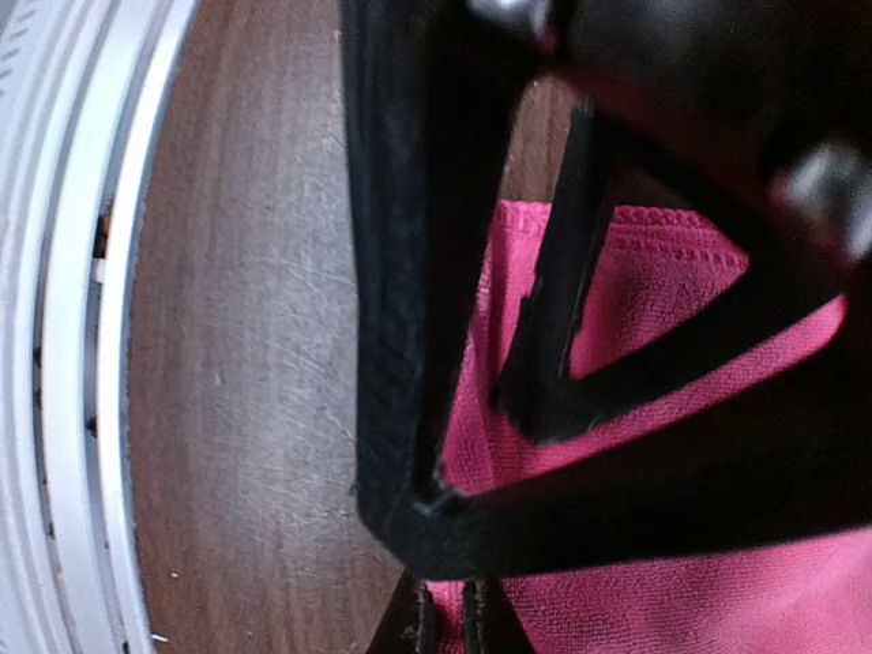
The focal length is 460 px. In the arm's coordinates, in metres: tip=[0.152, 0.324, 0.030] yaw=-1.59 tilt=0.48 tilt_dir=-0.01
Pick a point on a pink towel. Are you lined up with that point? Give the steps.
Pink towel: pixel (797, 598)
Going straight down, the gripper lands at: (450, 536)
Offset right in the image ≈ 0.111 m
Offset up in the image ≈ -0.035 m
Image right, in the arm's axes = (cos(yaw), sin(yaw)) = (cos(-1.59), sin(-1.59)) = (-0.019, -1.000)
Image up, in the arm's axes = (-sin(yaw), cos(yaw)) = (1.000, -0.019)
Move = offset right × image right + offset up × image up = 0.111 × (-0.019, -1.000) + (-0.035) × (1.000, -0.019) = (-0.037, -0.110) m
New position = tip + move = (0.152, 0.324) + (-0.037, -0.110) = (0.115, 0.214) m
Length of the move = √((-0.037)² + (-0.110)²) = 0.116 m
Lined up (within 0.02 m)? 0.116 ≥ 0.02, so no
